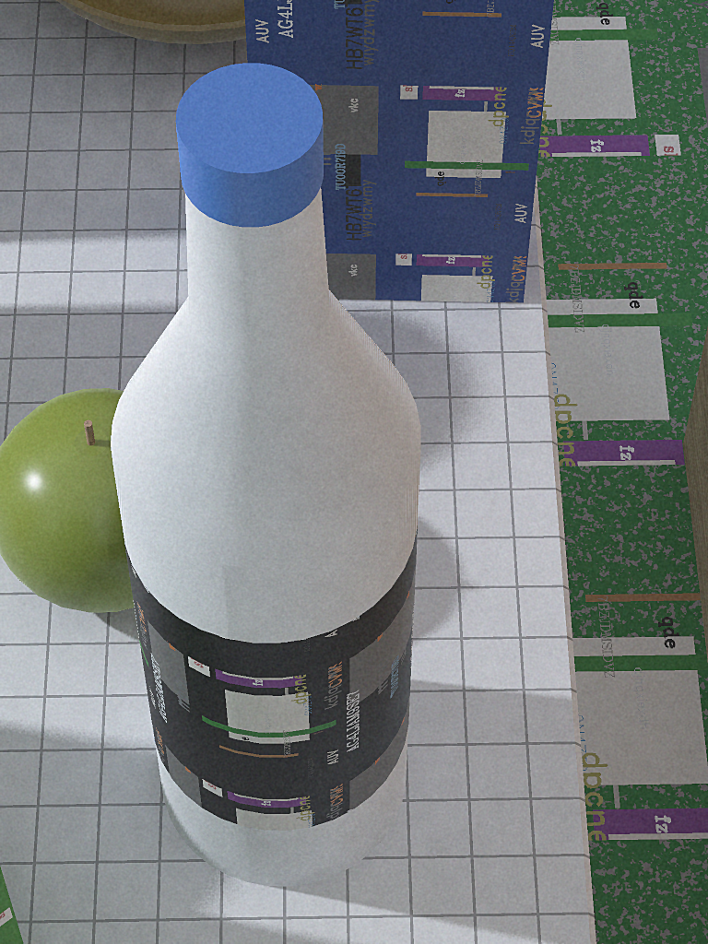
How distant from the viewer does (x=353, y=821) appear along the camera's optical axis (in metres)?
0.688

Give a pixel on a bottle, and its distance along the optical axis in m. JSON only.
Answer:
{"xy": [269, 511], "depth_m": 0.546}

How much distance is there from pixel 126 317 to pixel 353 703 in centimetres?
24.7

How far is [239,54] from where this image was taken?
0.898 metres

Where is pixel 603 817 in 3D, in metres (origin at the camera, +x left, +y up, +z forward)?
(-0.172, -0.239, 1.627)

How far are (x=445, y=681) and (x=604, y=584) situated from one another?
99.3 cm

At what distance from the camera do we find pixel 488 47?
724 mm

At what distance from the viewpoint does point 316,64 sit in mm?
732

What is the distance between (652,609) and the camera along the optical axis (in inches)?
67.63

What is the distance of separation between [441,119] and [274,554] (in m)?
0.244

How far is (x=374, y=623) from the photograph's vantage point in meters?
0.599

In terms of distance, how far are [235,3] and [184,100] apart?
1.435 ft

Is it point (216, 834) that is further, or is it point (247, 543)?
point (216, 834)

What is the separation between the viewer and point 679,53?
202.2 centimetres

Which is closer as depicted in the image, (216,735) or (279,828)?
(216,735)

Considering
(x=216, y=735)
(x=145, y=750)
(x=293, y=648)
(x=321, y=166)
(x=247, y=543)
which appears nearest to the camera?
(x=321, y=166)

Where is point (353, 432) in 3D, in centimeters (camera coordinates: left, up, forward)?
(0.0, 0.9, 54.5)

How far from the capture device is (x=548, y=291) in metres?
1.879
